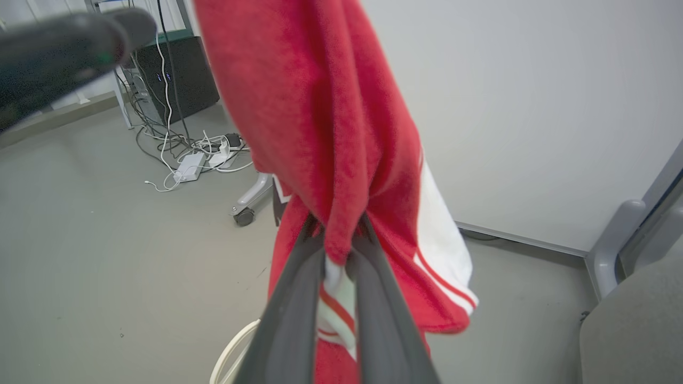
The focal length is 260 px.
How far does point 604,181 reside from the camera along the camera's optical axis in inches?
19.29

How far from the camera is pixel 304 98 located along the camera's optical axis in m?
0.074

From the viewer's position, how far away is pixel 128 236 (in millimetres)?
859

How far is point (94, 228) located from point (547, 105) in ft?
4.527

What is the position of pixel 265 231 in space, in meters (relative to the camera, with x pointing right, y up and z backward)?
(-0.233, -0.130, -0.824)

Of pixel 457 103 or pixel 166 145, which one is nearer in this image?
pixel 457 103

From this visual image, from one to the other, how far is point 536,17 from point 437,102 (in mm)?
206

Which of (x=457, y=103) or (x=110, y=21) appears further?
(x=457, y=103)

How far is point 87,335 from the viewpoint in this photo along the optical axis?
1.944 feet

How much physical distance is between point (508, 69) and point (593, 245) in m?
0.454

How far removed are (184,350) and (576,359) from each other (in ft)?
2.638

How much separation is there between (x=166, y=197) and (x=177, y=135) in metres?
0.616

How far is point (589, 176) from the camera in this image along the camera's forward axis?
19.58 inches

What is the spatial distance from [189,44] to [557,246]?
2.133 meters

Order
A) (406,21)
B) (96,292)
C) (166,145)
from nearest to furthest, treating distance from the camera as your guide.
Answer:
(406,21) < (96,292) < (166,145)

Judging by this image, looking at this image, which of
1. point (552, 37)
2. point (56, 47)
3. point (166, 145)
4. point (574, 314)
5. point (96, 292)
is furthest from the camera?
point (166, 145)

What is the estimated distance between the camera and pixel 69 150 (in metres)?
1.502

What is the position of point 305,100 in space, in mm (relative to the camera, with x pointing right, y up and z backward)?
(-10, 26, -75)

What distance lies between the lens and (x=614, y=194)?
19.40 inches

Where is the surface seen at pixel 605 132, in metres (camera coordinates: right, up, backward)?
(0.481, 0.106, -0.447)

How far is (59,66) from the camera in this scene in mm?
65

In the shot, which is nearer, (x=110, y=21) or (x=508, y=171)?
(x=110, y=21)

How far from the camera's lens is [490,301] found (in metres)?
0.591
